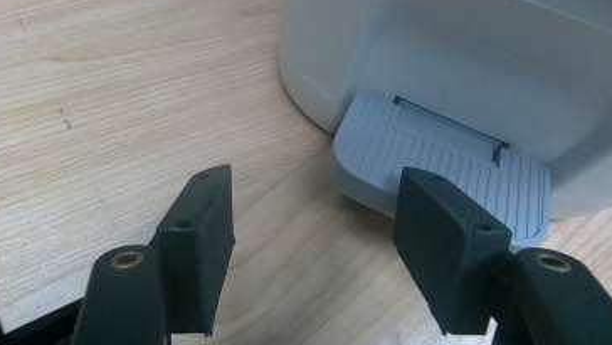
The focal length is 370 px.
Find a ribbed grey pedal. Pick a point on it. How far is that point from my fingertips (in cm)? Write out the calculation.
Where the fingertips would meet: at (315, 190), depth ≈ 11.2 cm
Ribbed grey pedal: at (394, 137), depth ≈ 11.8 cm
Ahead = object depth - fingertip depth = 11.8 - 11.2 = 0.6 cm
Right of the fingertips ≈ 2.6 cm
Down from the fingertips ≈ -1.7 cm
Straight-line distance = √(ahead² + right² + down²) = √(0.6² + 2.6² + (-1.7)²) = 3.2 cm
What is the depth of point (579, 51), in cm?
8.5
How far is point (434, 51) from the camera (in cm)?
10.6
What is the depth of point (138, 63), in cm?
16.2
